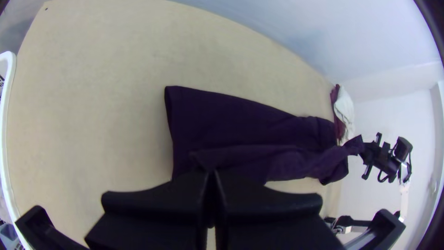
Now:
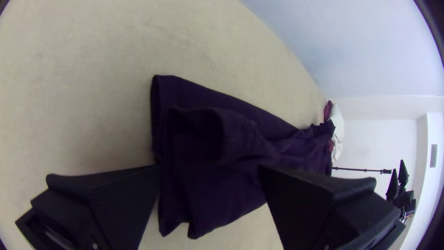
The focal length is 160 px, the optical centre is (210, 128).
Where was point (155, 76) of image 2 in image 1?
[166, 87]
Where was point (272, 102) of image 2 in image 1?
[263, 93]
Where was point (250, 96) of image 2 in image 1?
[241, 92]
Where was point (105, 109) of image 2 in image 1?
[137, 113]
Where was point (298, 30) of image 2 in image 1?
[288, 24]
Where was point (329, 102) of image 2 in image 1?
[336, 86]
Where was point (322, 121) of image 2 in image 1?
[328, 104]
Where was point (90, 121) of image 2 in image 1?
[129, 121]
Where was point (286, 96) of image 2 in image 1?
[279, 87]
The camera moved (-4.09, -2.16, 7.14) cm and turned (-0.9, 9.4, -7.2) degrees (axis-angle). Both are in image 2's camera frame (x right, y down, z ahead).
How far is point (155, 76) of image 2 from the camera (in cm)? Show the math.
Match in image 1: (166, 87)
Lens distortion: too large to triangulate
Depth ≈ 13.0 cm
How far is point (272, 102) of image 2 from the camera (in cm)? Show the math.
Match in image 1: (263, 93)
Lens distortion: small
Without the rotation = (263, 93) rotated by (0.9, -9.4, 7.2) degrees = (239, 97)
Shift in x = 239 − 272 = -33 px
Pixels from centre = 239 − 210 = 29 px
Depth = (focal length × move right − pixels from centre × move ahead) ÷ shift = (160 × (-4.09) − 29 × 7.14) ÷ (-33) = (-654.4 − 207.06) ÷ (-33) = -861.46 ÷ (-33) = 26.1 cm
